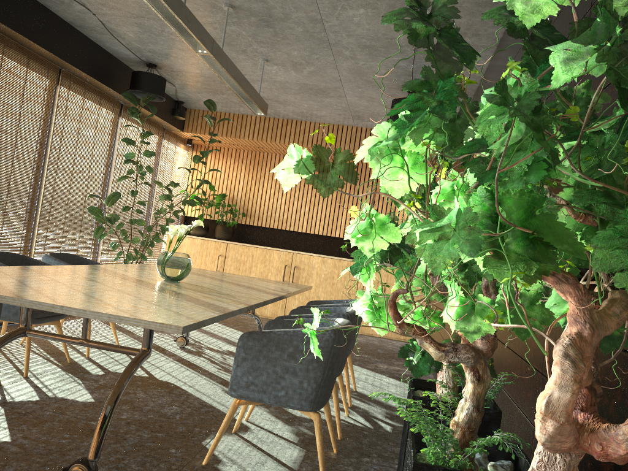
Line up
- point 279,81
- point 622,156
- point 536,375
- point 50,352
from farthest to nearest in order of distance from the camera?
point 279,81, point 50,352, point 536,375, point 622,156

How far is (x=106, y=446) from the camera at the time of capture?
331 centimetres

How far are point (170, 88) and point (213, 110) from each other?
0.99 meters

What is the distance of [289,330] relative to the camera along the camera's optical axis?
10.5ft

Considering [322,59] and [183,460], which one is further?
[322,59]

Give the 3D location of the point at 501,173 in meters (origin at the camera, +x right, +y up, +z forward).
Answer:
(0.29, 0.10, 0.83)

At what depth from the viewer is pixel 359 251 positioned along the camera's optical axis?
4.98 feet

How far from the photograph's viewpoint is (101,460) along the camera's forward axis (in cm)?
311

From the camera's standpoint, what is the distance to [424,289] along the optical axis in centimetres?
171

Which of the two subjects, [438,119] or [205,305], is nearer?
[438,119]

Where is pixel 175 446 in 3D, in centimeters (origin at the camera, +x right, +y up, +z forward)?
(-88, -134, 346)

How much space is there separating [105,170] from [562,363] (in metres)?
8.00

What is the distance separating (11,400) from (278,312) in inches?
239

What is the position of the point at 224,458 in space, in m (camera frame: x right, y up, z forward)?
(-0.56, -1.39, 3.38)

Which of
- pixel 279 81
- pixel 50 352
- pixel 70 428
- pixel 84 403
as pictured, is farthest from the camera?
pixel 279 81

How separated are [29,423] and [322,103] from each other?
230 inches

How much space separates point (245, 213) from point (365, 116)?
3.33 metres

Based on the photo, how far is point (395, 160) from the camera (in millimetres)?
903

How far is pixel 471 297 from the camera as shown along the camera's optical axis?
102cm

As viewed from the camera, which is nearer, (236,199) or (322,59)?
(322,59)

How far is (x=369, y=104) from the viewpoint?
769cm

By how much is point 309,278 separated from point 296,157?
8.82 meters

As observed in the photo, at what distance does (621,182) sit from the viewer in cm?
89
